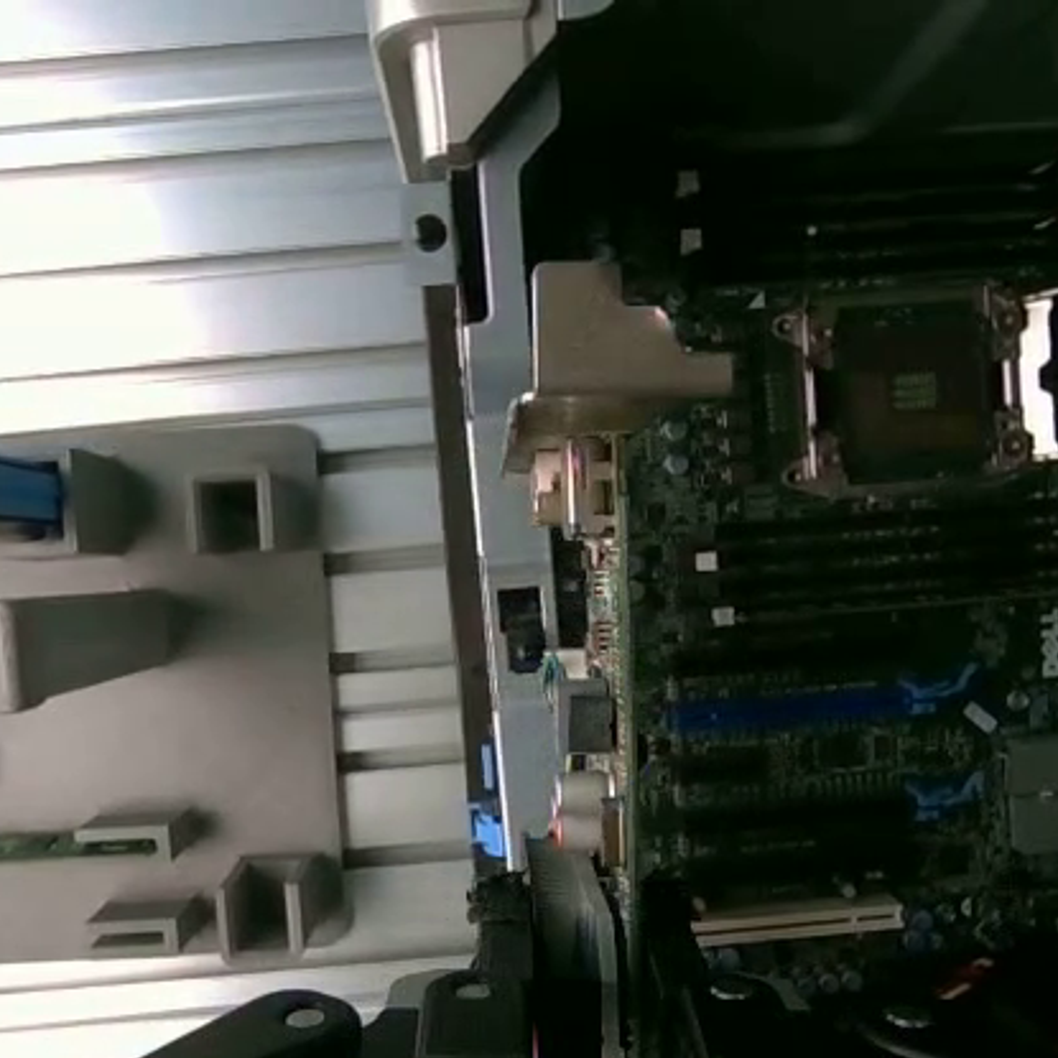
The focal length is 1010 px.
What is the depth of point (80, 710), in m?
0.396
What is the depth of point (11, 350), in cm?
39.3
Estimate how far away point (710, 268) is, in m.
0.372
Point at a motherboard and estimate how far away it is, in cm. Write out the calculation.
Position in the image: (931, 587)
Opposite edges: (904, 279), (1009, 938)
Size in the image = √((1009 - 904)² + (938 - 279)²) = 667 px
Real size ≈ 25.9 cm
Depth = focal length × real size / size in the image = 1010 × 25.9 / 667 = 39.2 cm
